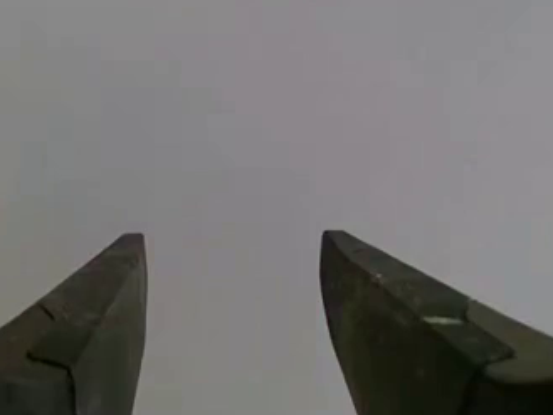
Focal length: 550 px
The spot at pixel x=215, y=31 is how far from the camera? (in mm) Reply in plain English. From the lens, the spot at pixel x=215, y=31 is about 166 millimeters away.
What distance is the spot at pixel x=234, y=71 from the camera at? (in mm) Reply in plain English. Looking through the camera, the spot at pixel x=234, y=71 is about 170 millimeters away.
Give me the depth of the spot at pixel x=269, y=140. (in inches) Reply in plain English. The camera is separated from the spot at pixel x=269, y=140 by 7.0 inches.
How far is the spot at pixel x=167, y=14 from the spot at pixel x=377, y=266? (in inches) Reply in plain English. Taking depth into account, the spot at pixel x=167, y=14 and the spot at pixel x=377, y=266 are 4.3 inches apart.
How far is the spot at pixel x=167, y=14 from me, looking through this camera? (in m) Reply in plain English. The distance from the camera to the spot at pixel x=167, y=14 is 0.161 meters.
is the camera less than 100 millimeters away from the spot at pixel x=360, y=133 no
